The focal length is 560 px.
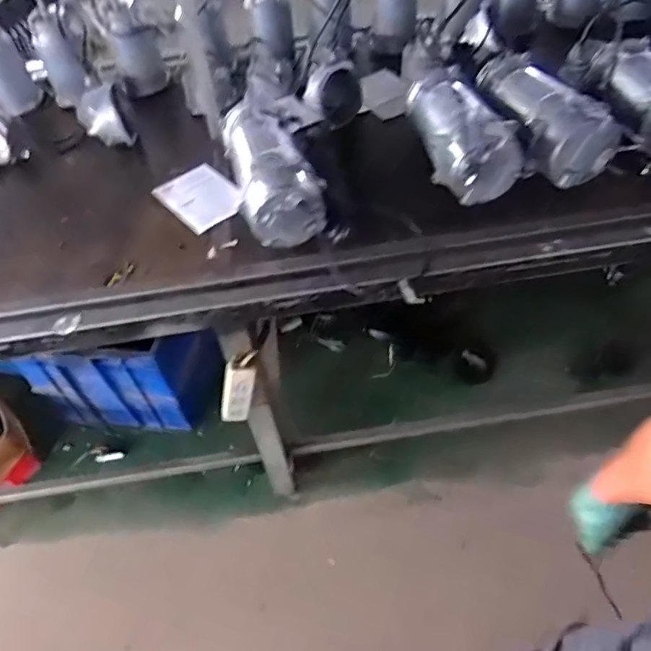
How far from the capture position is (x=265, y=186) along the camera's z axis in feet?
3.316

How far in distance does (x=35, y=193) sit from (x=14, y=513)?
3.388 ft

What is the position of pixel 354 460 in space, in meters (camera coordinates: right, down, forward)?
(0.084, 0.395, 1.637)

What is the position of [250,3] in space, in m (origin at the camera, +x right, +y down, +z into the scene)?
(-0.202, -0.862, 1.492)

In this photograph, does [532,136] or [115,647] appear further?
[115,647]

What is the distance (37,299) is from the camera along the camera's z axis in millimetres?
1086

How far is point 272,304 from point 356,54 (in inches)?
37.00

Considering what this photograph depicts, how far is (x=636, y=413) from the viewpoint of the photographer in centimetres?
150.2

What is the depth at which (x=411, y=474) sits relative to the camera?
165.7 centimetres

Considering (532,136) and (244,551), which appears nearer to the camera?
(532,136)

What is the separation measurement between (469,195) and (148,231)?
0.657 m

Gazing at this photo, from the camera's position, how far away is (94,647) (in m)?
1.253

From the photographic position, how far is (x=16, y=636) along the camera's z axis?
4.307 feet

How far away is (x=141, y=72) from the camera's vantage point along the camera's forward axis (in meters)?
1.535

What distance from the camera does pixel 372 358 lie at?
2009 mm

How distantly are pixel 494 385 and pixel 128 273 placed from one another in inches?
44.02

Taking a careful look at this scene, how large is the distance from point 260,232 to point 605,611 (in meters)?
1.116

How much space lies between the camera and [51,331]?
3.287 feet

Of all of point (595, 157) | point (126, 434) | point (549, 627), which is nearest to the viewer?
point (595, 157)

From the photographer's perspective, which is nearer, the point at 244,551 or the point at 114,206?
the point at 244,551

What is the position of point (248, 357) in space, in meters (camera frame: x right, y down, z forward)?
(-0.152, 0.064, 1.107)

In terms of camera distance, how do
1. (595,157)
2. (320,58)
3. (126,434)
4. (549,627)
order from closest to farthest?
1. (595,157)
2. (549,627)
3. (320,58)
4. (126,434)

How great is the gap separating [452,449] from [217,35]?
1358 millimetres
